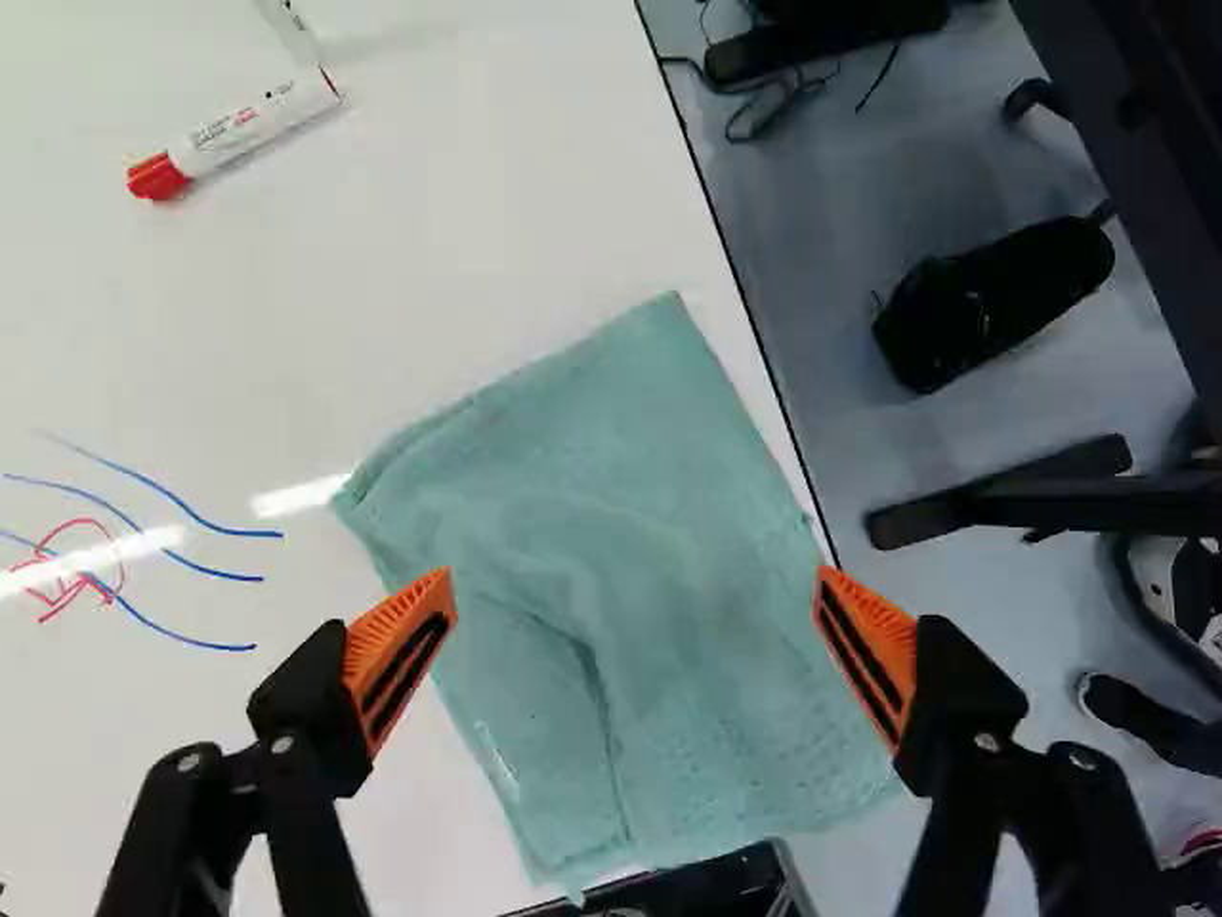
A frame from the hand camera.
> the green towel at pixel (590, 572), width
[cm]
19.8 centimeters
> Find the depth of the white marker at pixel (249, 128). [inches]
9.2 inches
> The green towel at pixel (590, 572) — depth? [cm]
21.0 centimeters
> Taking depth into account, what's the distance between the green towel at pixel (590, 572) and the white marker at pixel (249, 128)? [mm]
290 millimeters
